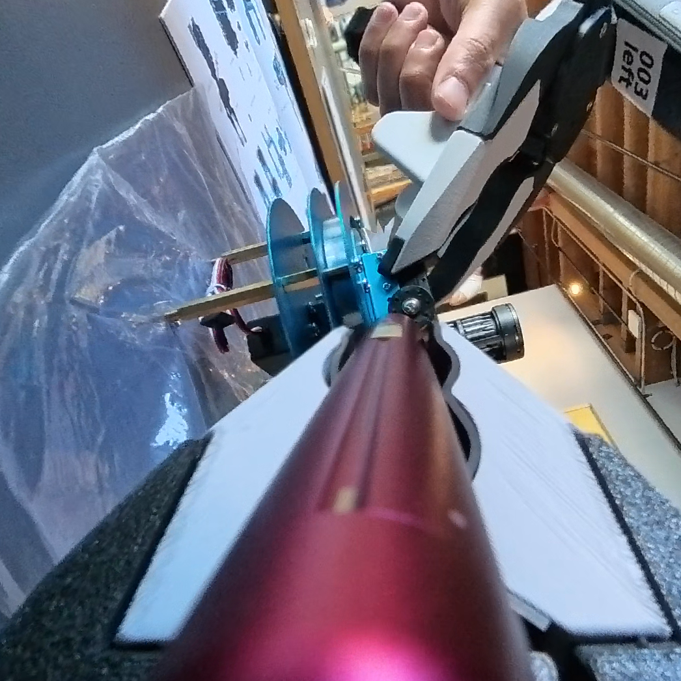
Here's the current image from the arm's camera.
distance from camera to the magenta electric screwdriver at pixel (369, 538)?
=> 49 mm
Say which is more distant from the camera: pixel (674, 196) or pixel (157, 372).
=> pixel (674, 196)
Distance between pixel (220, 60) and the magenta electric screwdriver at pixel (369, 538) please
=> 409 mm
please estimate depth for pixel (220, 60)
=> 392 mm
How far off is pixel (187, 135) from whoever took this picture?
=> 285 mm
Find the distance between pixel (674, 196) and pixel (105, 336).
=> 5543 mm
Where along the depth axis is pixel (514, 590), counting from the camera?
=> 62 mm
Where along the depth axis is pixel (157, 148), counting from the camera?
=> 244 mm
